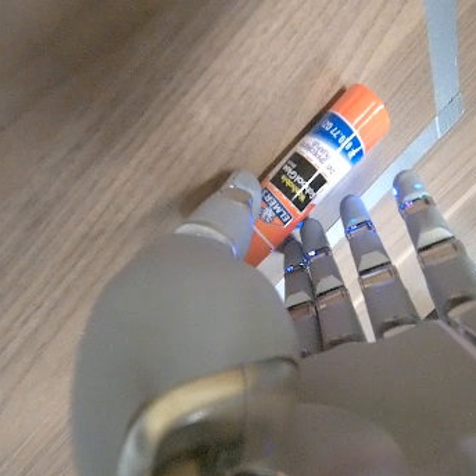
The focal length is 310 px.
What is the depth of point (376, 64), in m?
0.156
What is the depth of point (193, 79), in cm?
12.0
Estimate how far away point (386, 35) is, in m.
0.149
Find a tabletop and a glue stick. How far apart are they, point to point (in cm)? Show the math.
Tabletop: pixel (27, 167), depth ≈ 11.0 cm
Glue stick: pixel (306, 171), depth ≈ 14.5 cm
Offset in the image plane ≈ 10.5 cm
Depth offset = 14.5 - 11.0 = 3.5 cm
Total distance = √(offset in the image plane² + depth offset²) = √(10.5² + 3.5²) = 11.1 cm
